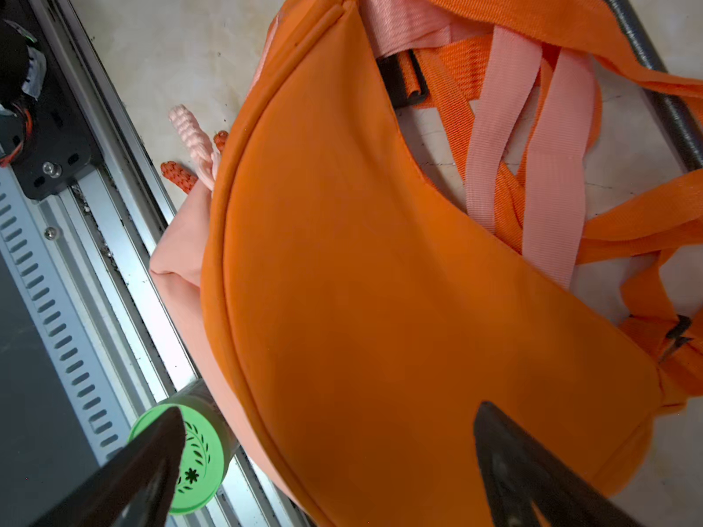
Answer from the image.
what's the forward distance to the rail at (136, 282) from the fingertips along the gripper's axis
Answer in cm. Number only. 15.1
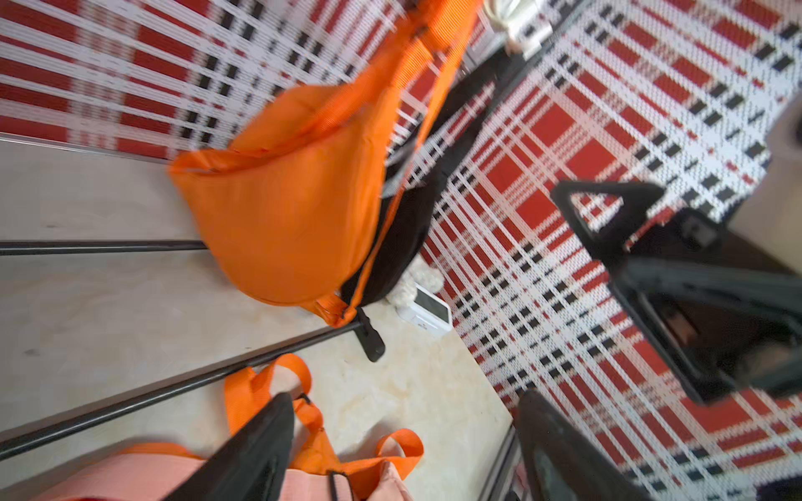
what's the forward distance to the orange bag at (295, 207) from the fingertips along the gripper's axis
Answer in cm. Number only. 22.1
